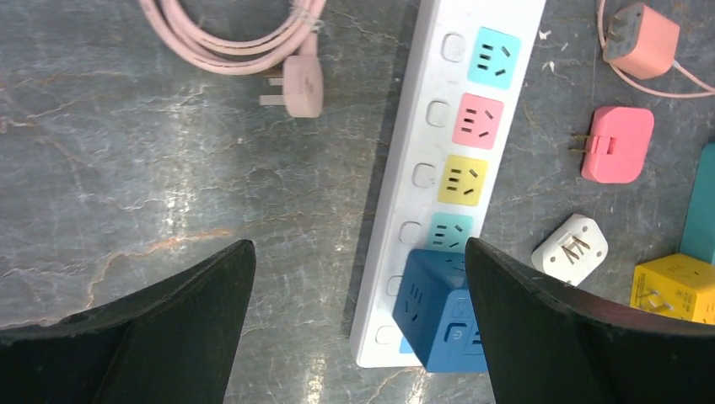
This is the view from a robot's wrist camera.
[INFO] TCP to the yellow cube along tool axis: 8 centimeters
[INFO] range to the small white adapter at (567, 257): 33 centimeters
[INFO] forward gap from the gripper tips along the gripper's axis to the pink plug at (621, 128): 16 centimeters
[INFO] the small white adapter at (567, 257) lateral offset from jaws: right by 19 centimeters
